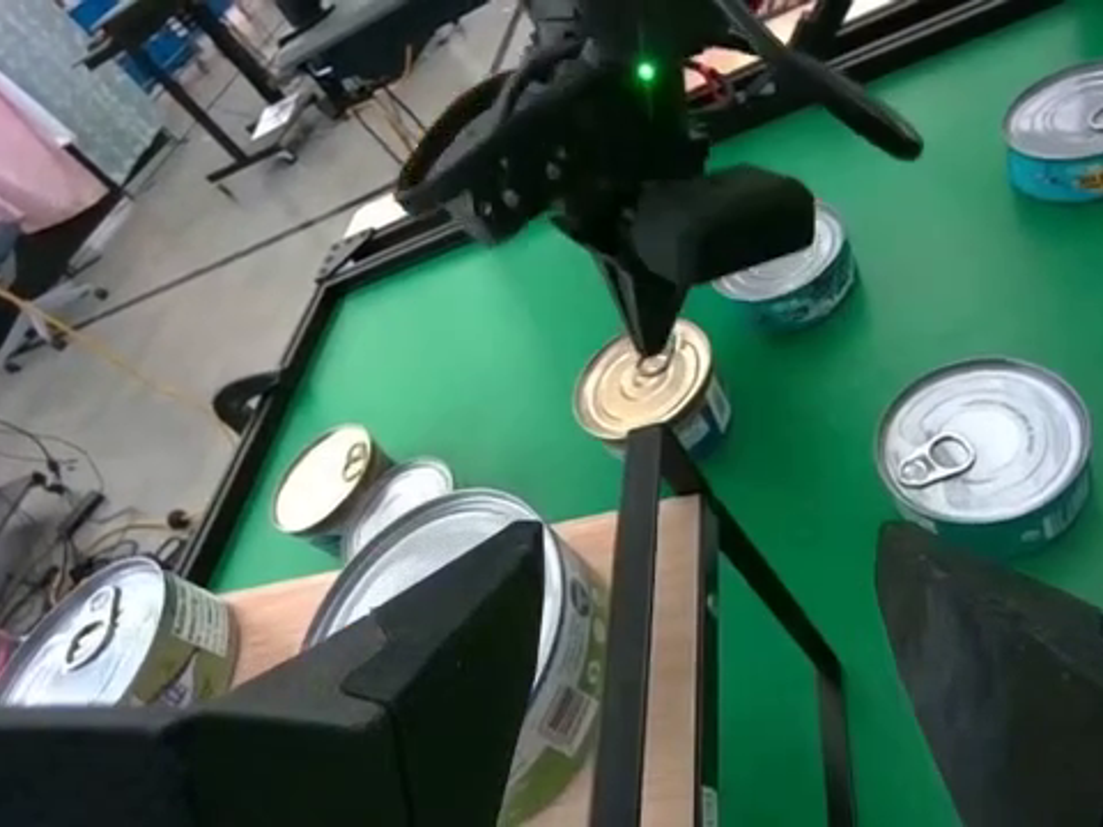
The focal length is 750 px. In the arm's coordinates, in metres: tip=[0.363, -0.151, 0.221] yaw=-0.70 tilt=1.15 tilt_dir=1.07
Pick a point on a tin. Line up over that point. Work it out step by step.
Tin: pixel (391, 566)
Spot straight below the gripper: below the picture
Offset right in the picture ≈ -0.109 m
Offset up in the picture ≈ 0.052 m
Picture right, in the arm's axes = (cos(yaw), sin(yaw)) = (cos(-0.70), sin(-0.70)) = (0.765, -0.644)
Picture up, in the arm's axes = (-sin(yaw), cos(yaw)) = (0.644, 0.765)
Move = offset right × picture right + offset up × picture up = -0.109 × (0.765, -0.644) + 0.052 × (0.644, 0.765) = (-0.050, 0.110) m
Target = tip + move = (0.363, -0.151) + (-0.050, 0.110) = (0.313, -0.041) m
Distance to move = √((-0.050)² + 0.110²) = 0.121 m
Already lined up (within 0.02 m)? 0.121 ≥ 0.02, so no
